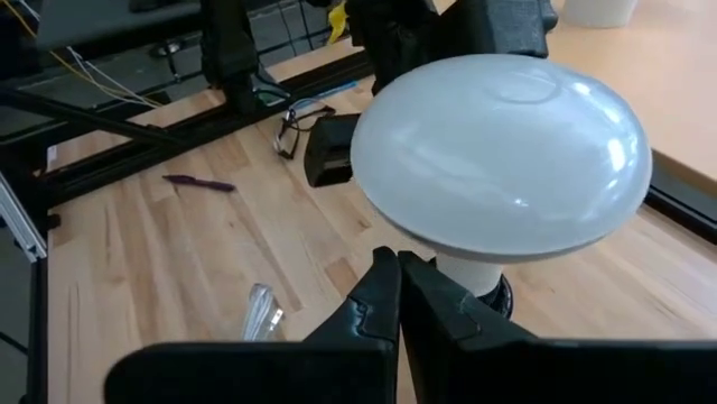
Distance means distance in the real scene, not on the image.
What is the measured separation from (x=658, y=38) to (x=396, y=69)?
906mm

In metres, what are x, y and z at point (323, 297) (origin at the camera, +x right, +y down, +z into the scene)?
(-0.051, 0.112, 0.433)

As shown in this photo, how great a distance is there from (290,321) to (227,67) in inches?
16.65

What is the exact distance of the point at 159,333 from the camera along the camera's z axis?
0.420 m

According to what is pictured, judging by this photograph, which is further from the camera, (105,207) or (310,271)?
(105,207)

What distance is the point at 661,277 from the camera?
411mm

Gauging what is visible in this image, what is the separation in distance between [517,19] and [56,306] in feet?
1.932

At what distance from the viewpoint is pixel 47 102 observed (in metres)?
0.503

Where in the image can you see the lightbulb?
[501,157]

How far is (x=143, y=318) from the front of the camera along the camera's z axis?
435 mm

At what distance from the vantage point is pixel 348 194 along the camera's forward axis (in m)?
0.544

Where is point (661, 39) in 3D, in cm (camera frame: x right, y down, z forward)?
(65.8, -36.5, 80.0)

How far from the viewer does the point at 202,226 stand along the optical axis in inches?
20.75

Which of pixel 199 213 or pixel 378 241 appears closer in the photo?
pixel 378 241

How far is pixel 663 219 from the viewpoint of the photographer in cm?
46.3

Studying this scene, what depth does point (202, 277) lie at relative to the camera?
46.7 centimetres

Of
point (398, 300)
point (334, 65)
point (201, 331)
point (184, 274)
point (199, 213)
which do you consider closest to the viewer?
point (398, 300)

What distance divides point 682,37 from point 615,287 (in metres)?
0.732
